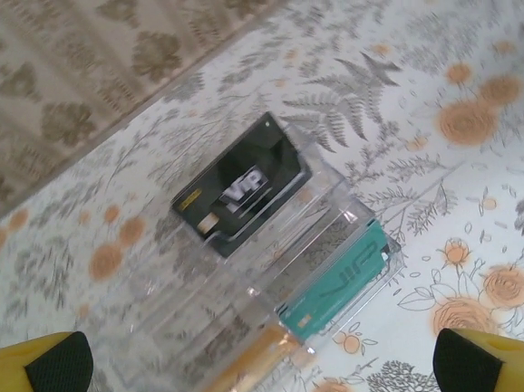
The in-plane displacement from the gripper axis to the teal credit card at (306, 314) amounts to 34mm to the right and 95mm down.
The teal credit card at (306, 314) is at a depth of 244mm.
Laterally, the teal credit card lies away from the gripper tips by 34mm to the right.
